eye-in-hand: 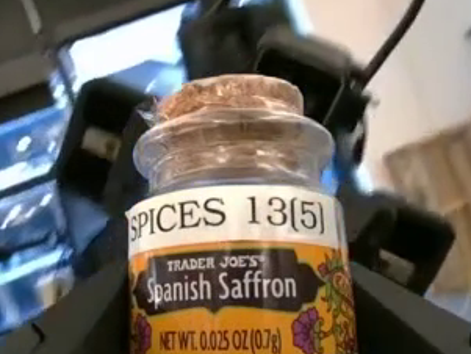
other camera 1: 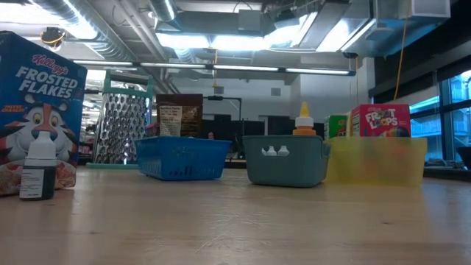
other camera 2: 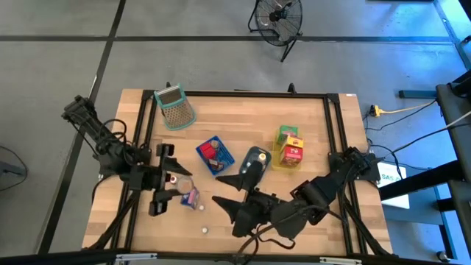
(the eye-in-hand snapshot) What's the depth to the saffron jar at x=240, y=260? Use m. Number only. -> 0.08
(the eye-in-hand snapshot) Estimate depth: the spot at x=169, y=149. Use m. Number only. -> 0.10
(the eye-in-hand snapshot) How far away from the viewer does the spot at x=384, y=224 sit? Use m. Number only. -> 0.23
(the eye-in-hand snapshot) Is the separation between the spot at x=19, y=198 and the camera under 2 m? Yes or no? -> No.
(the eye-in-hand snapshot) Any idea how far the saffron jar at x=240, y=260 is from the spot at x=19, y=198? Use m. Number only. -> 3.44
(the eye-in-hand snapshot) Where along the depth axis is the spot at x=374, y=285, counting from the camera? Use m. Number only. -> 0.09
